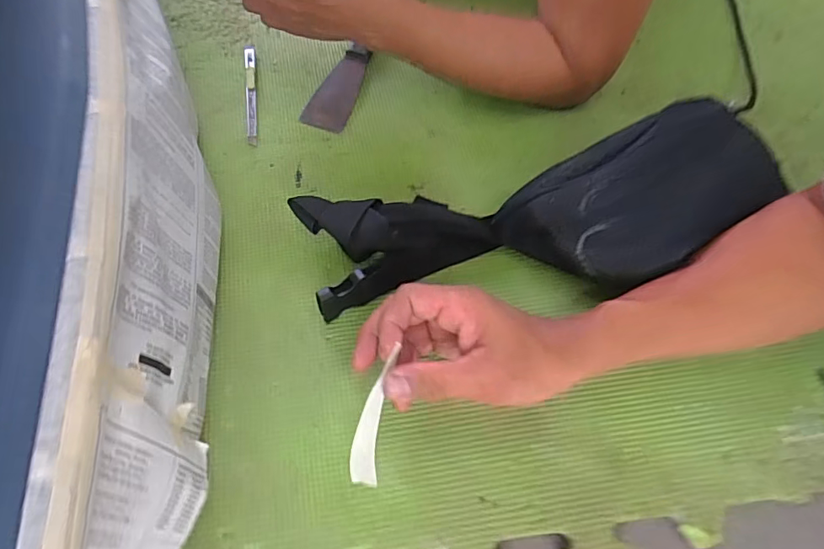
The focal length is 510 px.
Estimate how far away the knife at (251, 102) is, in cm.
53.7
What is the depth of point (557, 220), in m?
0.367
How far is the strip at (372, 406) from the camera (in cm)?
33.4
